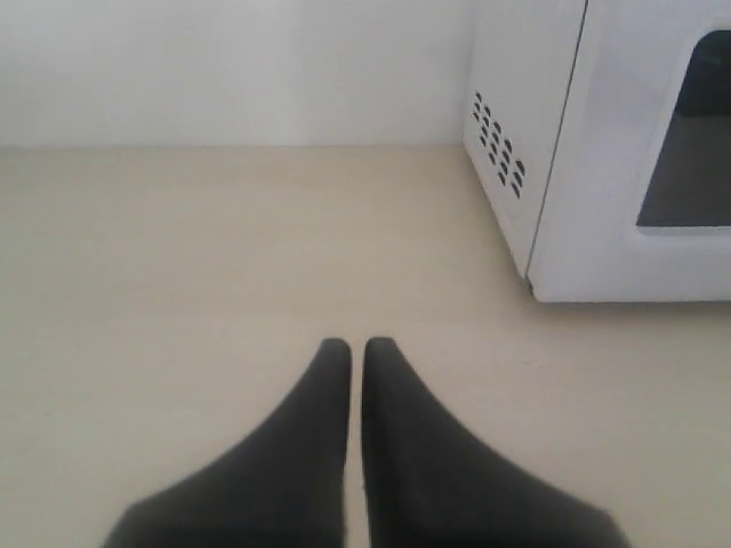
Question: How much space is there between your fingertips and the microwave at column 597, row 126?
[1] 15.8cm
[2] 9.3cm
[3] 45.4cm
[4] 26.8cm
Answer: [4] 26.8cm

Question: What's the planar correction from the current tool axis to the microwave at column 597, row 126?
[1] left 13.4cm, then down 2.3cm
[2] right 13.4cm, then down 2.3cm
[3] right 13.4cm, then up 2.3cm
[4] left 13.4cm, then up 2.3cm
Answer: [3] right 13.4cm, then up 2.3cm

